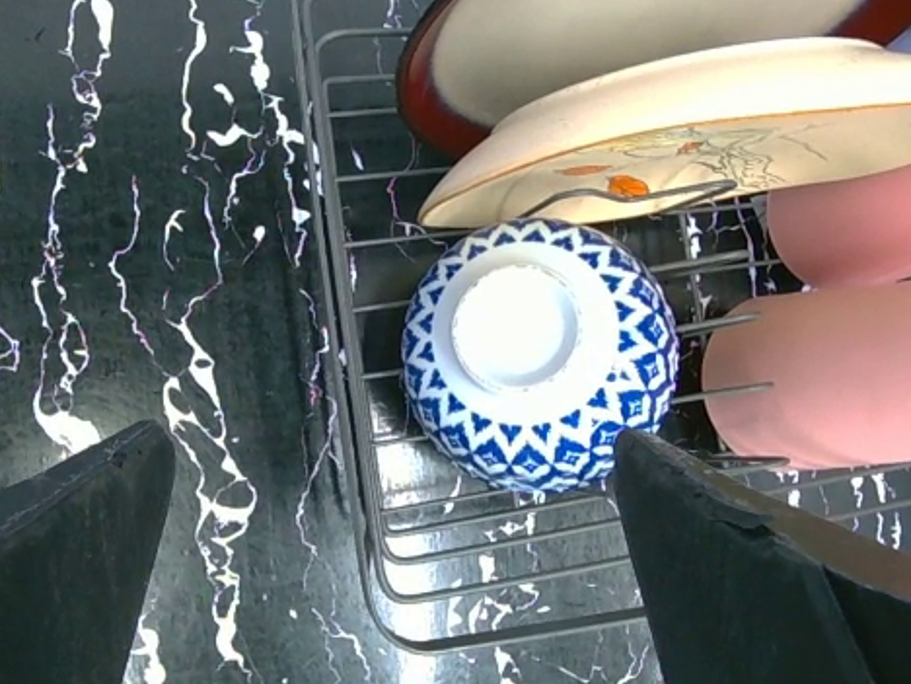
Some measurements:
**Question:** To centre the pink cup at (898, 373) in the photo, should the pink cup be slid left or right, as seen from the camera?
**Answer:** left

**Question:** If every pixel's y were replaced by height minus y, which side would the plate at (820, 110) land on, right or left?
**Answer:** right

